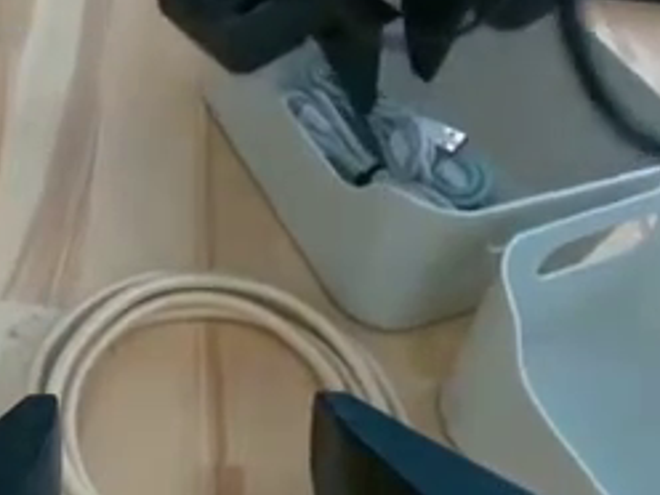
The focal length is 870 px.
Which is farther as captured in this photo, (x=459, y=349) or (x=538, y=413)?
(x=459, y=349)

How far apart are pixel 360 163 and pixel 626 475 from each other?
168 mm

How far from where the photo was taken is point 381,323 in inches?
14.46

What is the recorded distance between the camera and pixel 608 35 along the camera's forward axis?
56.8 cm

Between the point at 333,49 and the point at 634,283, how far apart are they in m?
0.153

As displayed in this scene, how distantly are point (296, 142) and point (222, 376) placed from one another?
0.333ft

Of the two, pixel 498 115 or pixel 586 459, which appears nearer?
pixel 586 459

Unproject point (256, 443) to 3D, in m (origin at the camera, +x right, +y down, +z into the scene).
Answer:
(-0.028, 0.072, 0.319)

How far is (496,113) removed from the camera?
448mm

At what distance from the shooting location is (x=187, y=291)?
0.344 m

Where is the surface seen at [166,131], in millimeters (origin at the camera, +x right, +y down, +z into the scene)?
(-80, -57, 420)

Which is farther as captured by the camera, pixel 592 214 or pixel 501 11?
pixel 592 214

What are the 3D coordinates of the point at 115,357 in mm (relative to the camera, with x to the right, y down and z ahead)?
(-83, 43, 327)

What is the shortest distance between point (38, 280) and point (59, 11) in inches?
7.48

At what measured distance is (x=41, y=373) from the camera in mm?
302

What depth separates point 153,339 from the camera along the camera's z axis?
338mm

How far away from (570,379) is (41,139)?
0.252 m

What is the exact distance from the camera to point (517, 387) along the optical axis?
0.300 meters

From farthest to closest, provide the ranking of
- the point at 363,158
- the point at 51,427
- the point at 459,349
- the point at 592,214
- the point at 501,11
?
the point at 363,158, the point at 459,349, the point at 592,214, the point at 501,11, the point at 51,427

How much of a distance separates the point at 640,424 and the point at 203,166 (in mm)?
212

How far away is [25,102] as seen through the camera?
1.339ft

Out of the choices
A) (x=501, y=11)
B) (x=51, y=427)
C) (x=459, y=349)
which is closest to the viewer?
(x=51, y=427)

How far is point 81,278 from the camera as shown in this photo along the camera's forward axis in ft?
1.139
